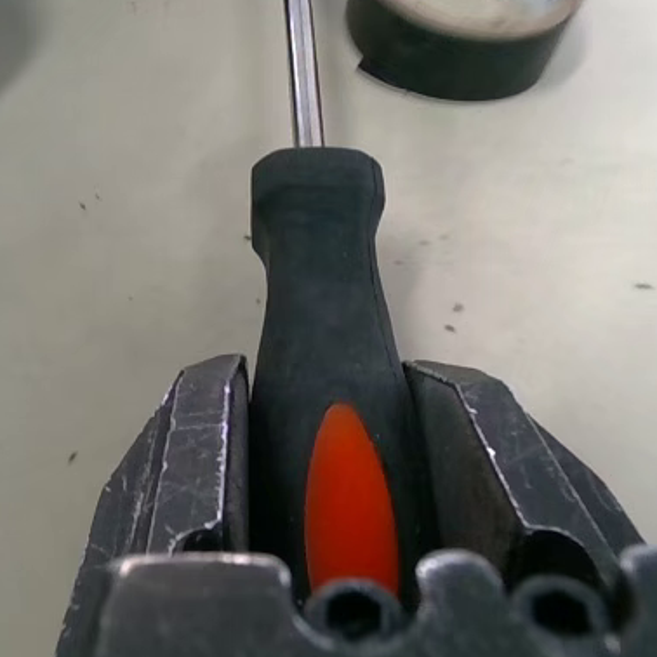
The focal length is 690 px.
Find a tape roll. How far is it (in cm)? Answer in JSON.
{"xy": [464, 7], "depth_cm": 14.7}
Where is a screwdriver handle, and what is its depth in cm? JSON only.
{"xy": [325, 313], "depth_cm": 9.4}
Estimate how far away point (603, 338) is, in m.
0.12
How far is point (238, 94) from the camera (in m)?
0.15
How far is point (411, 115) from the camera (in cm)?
14.7
